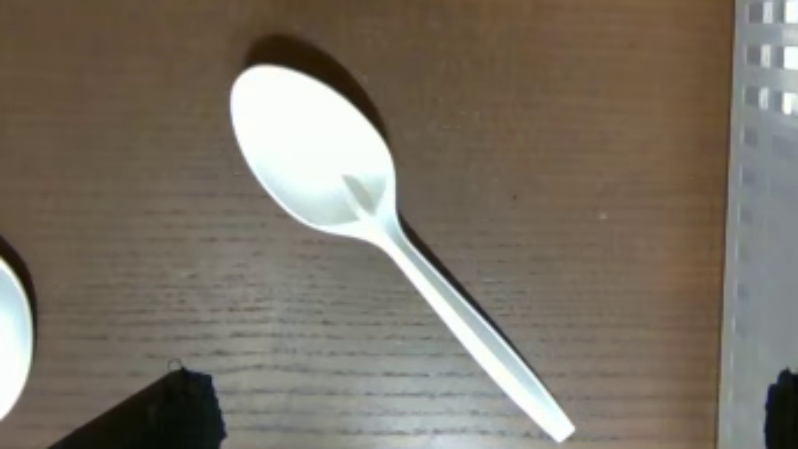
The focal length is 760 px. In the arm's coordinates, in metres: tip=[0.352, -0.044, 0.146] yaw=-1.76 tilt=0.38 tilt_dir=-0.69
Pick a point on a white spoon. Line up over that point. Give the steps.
White spoon: at (317, 152)
Going straight down, the gripper lands at: (391, 194)
Offset right in the picture ≈ -0.022 m
Offset up in the picture ≈ 0.013 m
Picture right, in the arm's axes = (cos(yaw), sin(yaw)) = (cos(-1.76), sin(-1.76)) = (-0.188, -0.982)
Picture up, in the arm's axes = (-sin(yaw), cos(yaw)) = (0.982, -0.188)
Move = offset right × picture right + offset up × picture up = -0.022 × (-0.188, -0.982) + 0.013 × (0.982, -0.188) = (0.017, 0.019) m
New position = tip + move = (0.352, -0.044) + (0.017, 0.019) = (0.369, -0.025) m
Distance to move = √(0.017² + 0.019²) = 0.025 m
Lined up to begin with (within 0.02 m)? 0.025 ≥ 0.02, so no
